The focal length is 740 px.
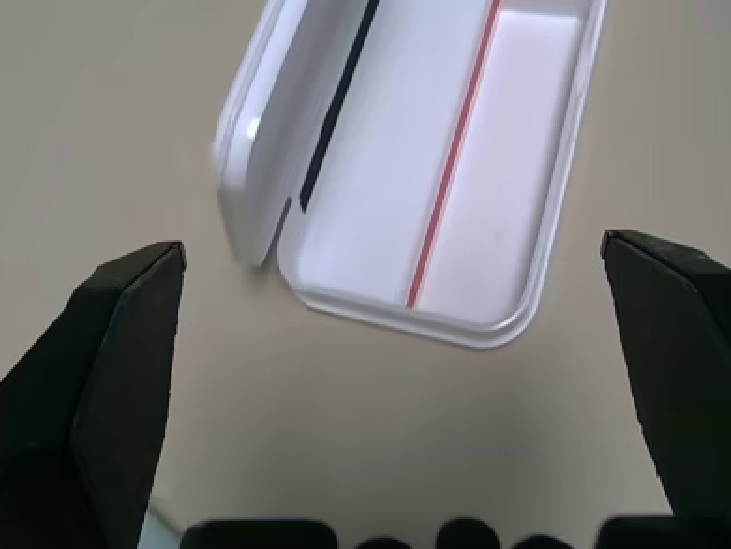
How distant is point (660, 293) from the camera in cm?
10.6

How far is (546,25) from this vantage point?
276 millimetres

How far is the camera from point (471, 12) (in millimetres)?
282

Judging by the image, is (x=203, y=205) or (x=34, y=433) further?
(x=203, y=205)

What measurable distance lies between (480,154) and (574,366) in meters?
0.080

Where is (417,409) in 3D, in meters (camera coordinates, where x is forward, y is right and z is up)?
(0.232, 0.016, -0.041)

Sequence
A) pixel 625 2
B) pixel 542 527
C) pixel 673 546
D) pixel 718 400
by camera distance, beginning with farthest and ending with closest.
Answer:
pixel 625 2 → pixel 542 527 → pixel 718 400 → pixel 673 546

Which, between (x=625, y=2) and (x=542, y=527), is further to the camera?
(x=625, y=2)

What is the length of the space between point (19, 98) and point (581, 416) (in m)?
0.246

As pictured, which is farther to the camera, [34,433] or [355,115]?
[355,115]

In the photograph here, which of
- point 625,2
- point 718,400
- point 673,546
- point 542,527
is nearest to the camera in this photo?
point 673,546

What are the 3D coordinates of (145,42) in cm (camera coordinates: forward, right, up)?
(29.6, -9.1, 9.6)

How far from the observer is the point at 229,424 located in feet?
0.778

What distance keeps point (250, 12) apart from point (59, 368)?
243 mm

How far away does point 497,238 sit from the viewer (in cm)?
24.8

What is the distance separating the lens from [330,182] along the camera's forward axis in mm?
262

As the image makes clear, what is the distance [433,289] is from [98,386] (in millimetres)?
168

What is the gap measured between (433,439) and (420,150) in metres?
0.100

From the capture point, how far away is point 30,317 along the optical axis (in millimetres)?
259

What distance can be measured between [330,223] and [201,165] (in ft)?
0.185

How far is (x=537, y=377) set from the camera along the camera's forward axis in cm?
23.1

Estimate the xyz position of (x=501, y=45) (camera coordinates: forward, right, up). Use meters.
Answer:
(0.275, 0.051, 0.086)

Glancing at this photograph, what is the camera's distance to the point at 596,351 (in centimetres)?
23.2
